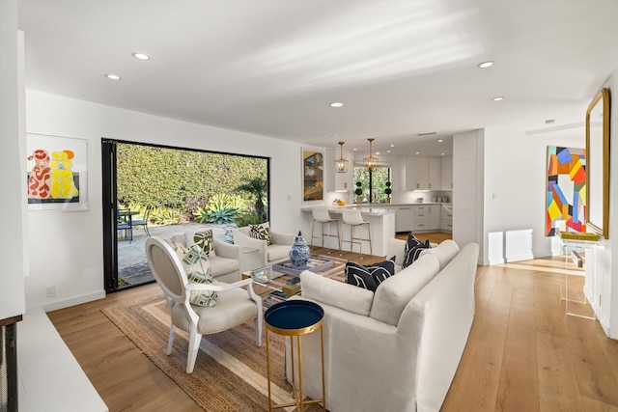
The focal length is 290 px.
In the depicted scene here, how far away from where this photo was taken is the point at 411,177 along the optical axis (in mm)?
8945

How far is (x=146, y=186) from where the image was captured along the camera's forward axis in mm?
5238

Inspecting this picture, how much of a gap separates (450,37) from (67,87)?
12.1 feet

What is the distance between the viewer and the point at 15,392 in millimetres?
1280

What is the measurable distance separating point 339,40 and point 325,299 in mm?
1811

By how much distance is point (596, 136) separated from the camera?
3127 mm

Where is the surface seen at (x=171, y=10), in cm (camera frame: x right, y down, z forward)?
(-82, -117, 170)

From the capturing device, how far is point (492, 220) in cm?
526

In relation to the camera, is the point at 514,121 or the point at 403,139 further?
the point at 403,139

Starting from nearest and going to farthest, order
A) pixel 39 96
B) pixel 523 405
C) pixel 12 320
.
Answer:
pixel 12 320
pixel 523 405
pixel 39 96

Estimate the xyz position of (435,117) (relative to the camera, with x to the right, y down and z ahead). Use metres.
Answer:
(1.86, -1.31, 4.21)

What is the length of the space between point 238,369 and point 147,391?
0.61 meters

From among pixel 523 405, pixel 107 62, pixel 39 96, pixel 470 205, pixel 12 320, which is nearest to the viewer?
pixel 12 320

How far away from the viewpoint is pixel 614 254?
258cm

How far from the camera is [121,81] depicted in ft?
9.32

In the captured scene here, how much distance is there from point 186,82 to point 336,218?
4.37 metres

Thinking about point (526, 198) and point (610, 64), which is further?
point (526, 198)

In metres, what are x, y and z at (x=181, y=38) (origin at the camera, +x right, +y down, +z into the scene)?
(-0.90, -1.19, 2.02)

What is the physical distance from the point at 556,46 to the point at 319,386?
2965mm

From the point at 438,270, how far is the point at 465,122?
129 inches

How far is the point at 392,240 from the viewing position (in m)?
3.57

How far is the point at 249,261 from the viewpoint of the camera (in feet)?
13.8

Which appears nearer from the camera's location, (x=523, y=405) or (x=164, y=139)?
(x=523, y=405)
